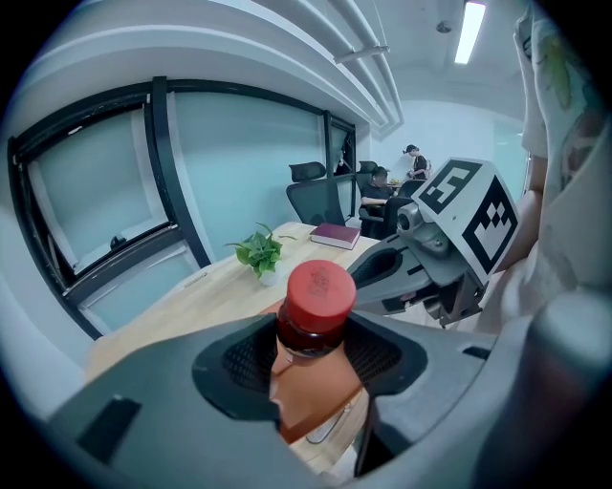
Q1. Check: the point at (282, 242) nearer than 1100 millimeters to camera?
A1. yes

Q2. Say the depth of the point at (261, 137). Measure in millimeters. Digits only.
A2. 993

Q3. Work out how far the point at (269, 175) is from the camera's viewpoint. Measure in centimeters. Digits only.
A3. 116.8

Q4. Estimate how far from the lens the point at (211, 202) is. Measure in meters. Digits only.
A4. 0.856

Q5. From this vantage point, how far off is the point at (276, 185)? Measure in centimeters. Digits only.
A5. 126.1

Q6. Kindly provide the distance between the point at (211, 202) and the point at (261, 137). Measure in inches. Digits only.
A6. 26.3

